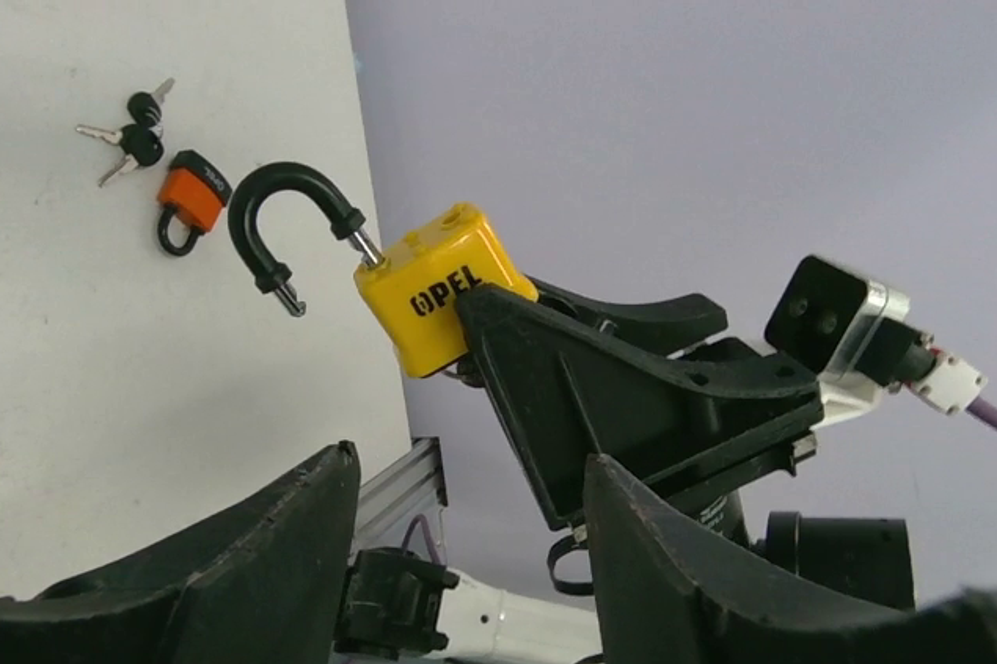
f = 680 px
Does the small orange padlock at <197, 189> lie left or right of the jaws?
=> Left.
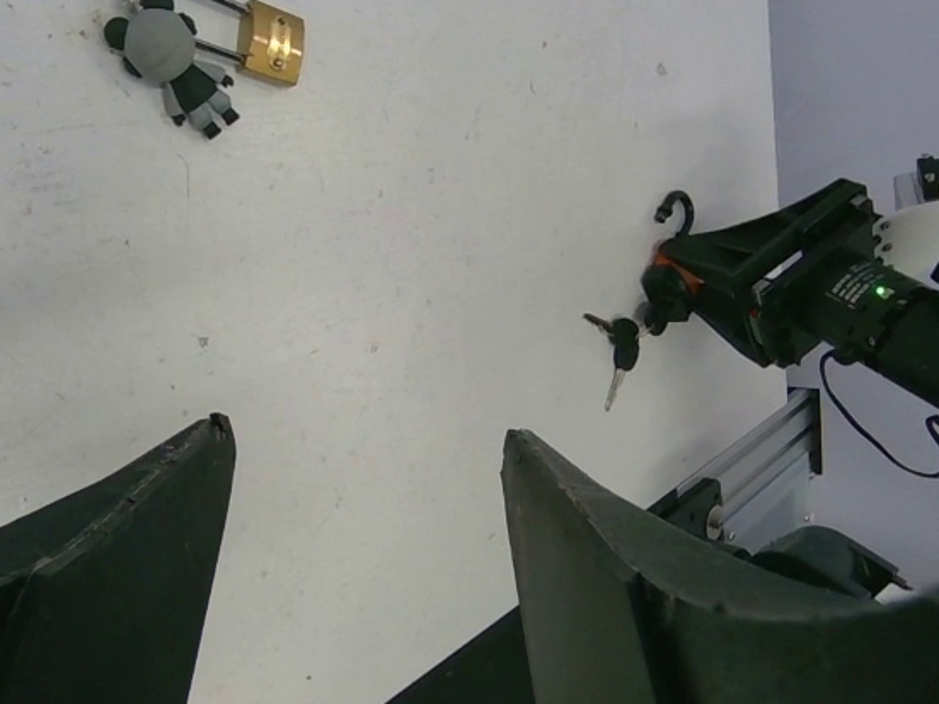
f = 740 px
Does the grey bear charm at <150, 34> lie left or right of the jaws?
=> Left.
